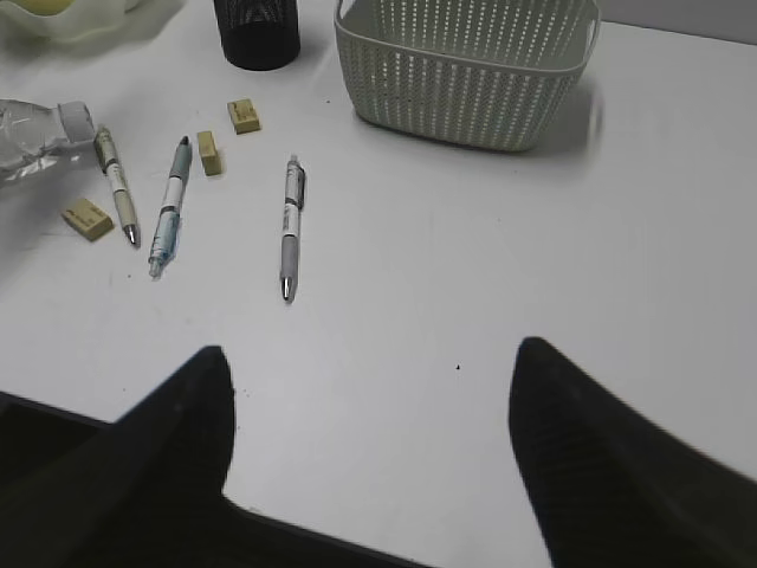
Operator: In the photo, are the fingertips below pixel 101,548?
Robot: no
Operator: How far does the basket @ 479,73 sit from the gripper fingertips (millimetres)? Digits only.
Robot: 363
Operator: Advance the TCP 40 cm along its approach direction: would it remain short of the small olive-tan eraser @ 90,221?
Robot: no
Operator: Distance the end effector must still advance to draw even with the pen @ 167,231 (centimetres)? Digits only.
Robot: 31.0
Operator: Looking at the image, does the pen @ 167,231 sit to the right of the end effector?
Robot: no
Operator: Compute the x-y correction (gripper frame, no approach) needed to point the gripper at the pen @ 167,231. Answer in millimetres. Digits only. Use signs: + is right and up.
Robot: [-150, -86]
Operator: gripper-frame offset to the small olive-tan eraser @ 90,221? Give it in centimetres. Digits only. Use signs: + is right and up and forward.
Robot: [-20.4, -7.8, 30.9]
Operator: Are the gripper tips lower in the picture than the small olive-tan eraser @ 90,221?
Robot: yes
